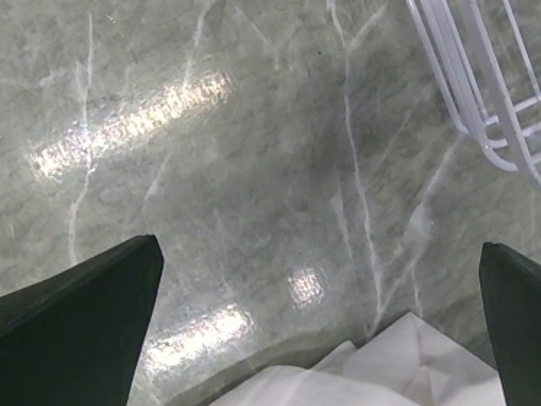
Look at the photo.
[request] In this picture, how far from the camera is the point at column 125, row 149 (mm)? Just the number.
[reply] 275
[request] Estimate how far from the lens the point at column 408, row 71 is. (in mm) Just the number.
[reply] 273
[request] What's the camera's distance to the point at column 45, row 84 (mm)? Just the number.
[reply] 269
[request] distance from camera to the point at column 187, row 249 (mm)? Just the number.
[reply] 283
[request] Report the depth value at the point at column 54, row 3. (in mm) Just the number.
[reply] 263
